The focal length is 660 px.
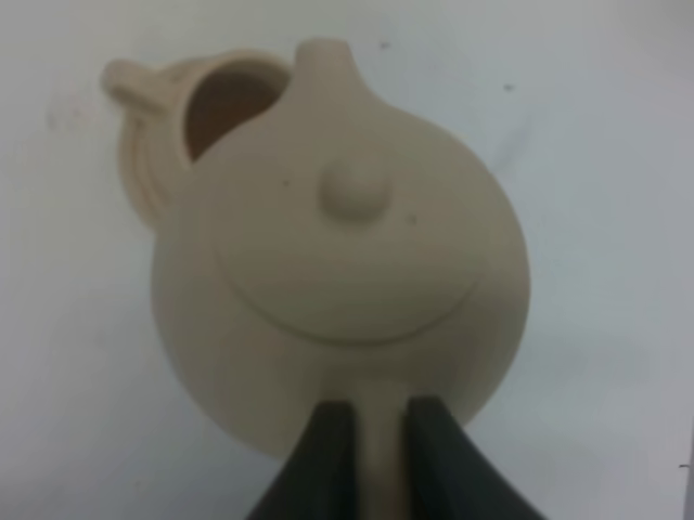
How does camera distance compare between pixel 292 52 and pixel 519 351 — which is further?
pixel 519 351

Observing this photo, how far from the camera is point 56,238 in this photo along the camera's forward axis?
23.3 centimetres

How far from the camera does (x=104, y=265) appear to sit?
0.24 meters

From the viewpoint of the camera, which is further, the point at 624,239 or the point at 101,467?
the point at 624,239

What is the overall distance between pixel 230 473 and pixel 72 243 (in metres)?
0.11

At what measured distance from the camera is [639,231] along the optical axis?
406 mm

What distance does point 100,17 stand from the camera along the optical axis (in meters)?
0.24

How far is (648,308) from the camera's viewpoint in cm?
41.1

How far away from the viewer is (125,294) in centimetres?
24.6

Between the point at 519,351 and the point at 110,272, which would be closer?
the point at 110,272

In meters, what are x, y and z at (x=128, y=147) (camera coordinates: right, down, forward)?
(-0.081, -0.042, 0.245)

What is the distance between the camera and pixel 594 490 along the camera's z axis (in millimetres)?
387

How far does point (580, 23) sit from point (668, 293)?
0.18 metres

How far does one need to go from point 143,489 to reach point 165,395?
0.115ft

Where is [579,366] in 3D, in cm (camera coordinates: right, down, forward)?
(13.1, 6.0, 37.9)

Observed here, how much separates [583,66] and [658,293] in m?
0.15

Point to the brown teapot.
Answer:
[347,282]

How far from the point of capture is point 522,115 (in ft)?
1.17
